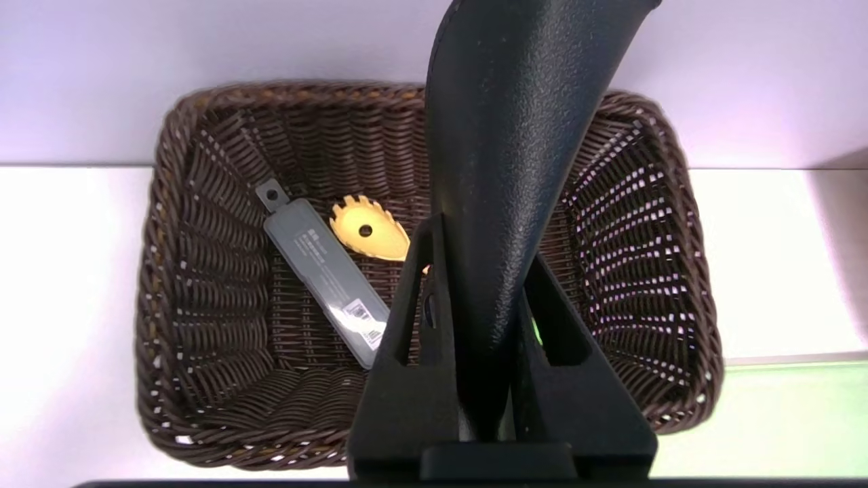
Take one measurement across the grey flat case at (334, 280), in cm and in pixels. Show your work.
Physical size ≈ 3.5 cm
Opposite edges: (313, 296), (356, 265)
Apparent size = √((356 − 313)² + (296 − 265)²) = 53 px
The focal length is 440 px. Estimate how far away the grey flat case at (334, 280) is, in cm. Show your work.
Distance from the camera = focal length × physical size / apparent size = 440 × 3.5 / 53 = 29.1 cm
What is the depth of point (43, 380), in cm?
29.2
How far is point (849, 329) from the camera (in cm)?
35.0
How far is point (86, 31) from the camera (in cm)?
21.5
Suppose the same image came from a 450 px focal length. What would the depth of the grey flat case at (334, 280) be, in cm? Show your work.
Distance from the camera = focal length × physical size / apparent size = 450 × 3.5 / 53 = 29.7 cm
